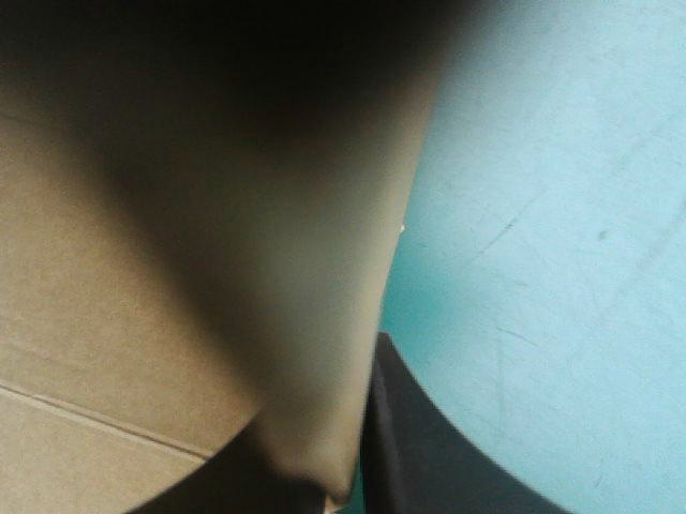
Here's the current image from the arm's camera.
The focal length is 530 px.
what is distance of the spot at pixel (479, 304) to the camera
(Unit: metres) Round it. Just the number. 0.22
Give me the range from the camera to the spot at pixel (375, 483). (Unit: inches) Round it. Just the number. 3
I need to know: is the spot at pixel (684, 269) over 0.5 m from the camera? no
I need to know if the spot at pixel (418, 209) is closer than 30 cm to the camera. yes
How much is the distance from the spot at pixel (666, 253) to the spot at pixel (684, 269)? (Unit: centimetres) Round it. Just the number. 1
